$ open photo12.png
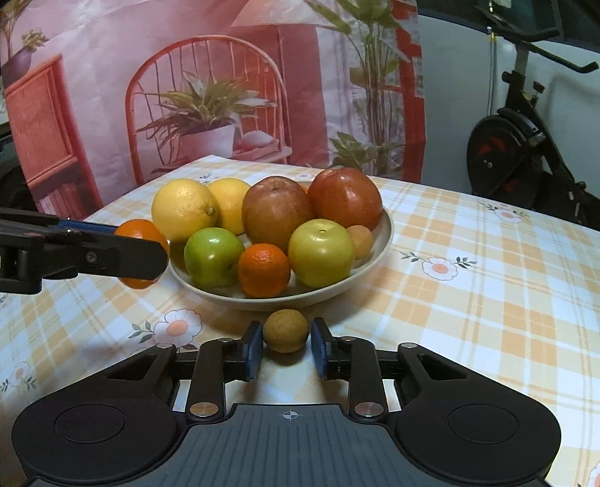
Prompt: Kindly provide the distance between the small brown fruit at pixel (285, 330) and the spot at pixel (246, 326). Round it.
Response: The distance of the small brown fruit at pixel (285, 330) from the spot at pixel (246, 326) is about 5 cm.

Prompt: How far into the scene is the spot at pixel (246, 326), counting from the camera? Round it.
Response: The z-distance from the camera to the spot at pixel (246, 326) is 19 cm.

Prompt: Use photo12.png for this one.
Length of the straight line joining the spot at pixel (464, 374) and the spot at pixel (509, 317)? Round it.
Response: Between the spot at pixel (464, 374) and the spot at pixel (509, 317), the distance is 14 cm.

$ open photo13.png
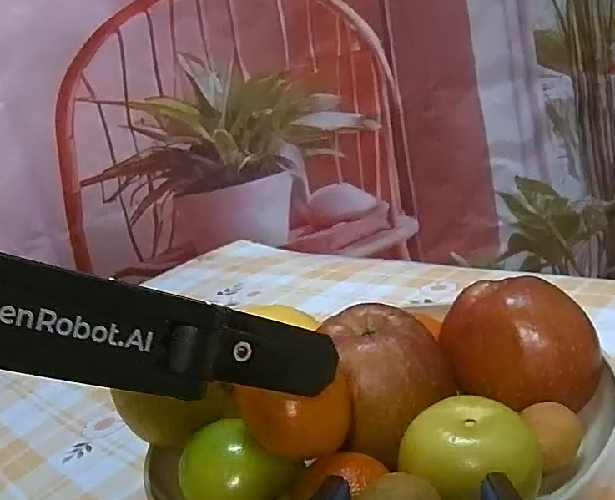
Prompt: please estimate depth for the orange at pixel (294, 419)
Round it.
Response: From the lens, the orange at pixel (294, 419) is about 19 cm away.

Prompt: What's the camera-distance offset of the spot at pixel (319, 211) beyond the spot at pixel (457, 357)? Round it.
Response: Relative to the camera, the spot at pixel (319, 211) is deeper than the spot at pixel (457, 357) by 52 cm.

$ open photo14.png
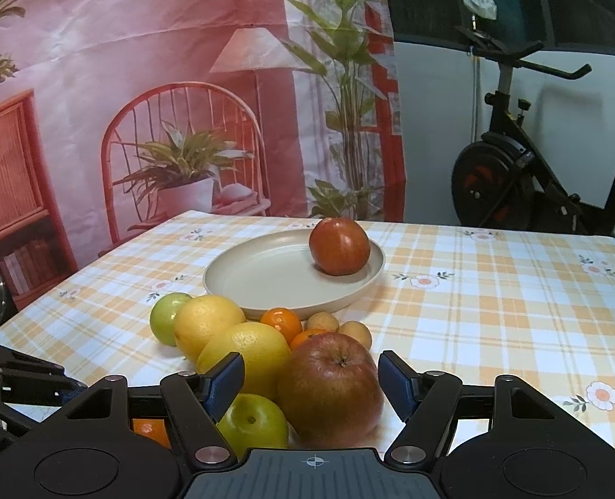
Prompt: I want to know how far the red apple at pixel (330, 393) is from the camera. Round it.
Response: The red apple at pixel (330, 393) lies at roughly 15 cm from the camera.

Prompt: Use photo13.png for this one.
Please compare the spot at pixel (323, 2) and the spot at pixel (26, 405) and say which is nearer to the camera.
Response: For the spot at pixel (323, 2) versus the spot at pixel (26, 405), closer to the camera is the spot at pixel (26, 405).

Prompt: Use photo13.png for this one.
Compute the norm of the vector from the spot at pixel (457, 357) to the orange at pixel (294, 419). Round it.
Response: The real-world distance between the spot at pixel (457, 357) and the orange at pixel (294, 419) is approximately 8 cm.

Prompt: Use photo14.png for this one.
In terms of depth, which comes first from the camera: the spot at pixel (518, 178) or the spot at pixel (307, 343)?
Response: Depth-wise, of the spot at pixel (518, 178) and the spot at pixel (307, 343), the nearer is the spot at pixel (307, 343).

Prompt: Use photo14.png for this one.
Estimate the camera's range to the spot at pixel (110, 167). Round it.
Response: Measured from the camera, the spot at pixel (110, 167) is 65 cm away.

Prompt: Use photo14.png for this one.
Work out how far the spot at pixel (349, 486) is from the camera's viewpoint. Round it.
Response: Along the camera's viewing axis, the spot at pixel (349, 486) is 5 cm out.

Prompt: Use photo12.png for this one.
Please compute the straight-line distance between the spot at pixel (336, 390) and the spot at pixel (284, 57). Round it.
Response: Between the spot at pixel (336, 390) and the spot at pixel (284, 57), the distance is 74 cm.

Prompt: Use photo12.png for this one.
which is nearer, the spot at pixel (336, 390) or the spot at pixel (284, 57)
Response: When the spot at pixel (336, 390) and the spot at pixel (284, 57) are compared by distance to the camera, the closer is the spot at pixel (336, 390).

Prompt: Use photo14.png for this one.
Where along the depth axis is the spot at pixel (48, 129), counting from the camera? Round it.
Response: The camera sees the spot at pixel (48, 129) at a depth of 54 cm.

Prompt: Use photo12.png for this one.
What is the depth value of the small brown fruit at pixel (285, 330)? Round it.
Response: The photo places the small brown fruit at pixel (285, 330) at a depth of 14 cm.

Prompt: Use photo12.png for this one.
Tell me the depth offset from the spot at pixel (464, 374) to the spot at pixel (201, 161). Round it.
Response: Measured from the camera, the spot at pixel (201, 161) sits behind the spot at pixel (464, 374) by 53 cm.

